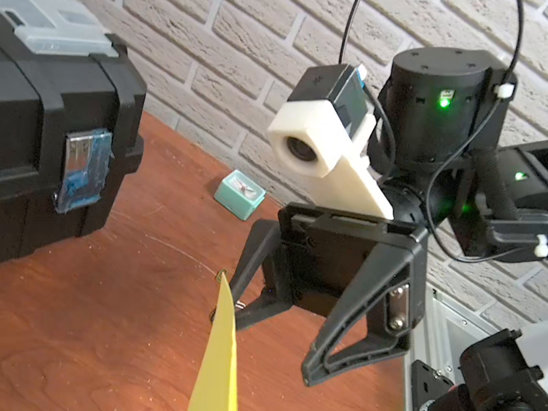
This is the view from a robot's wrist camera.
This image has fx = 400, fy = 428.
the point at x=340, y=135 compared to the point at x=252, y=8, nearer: The point at x=340, y=135
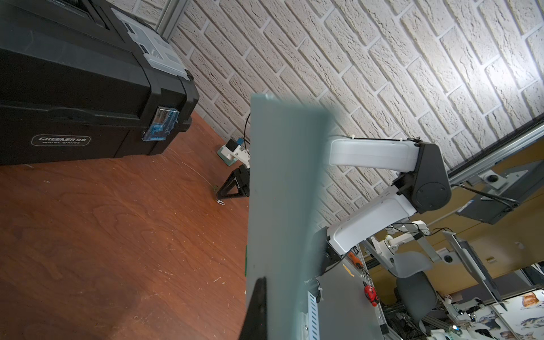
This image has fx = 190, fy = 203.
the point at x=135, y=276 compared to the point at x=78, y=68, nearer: The point at x=78, y=68
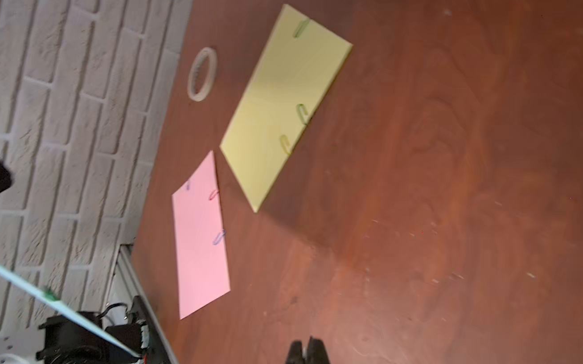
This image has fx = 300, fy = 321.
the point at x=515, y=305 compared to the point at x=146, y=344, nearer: The point at x=515, y=305
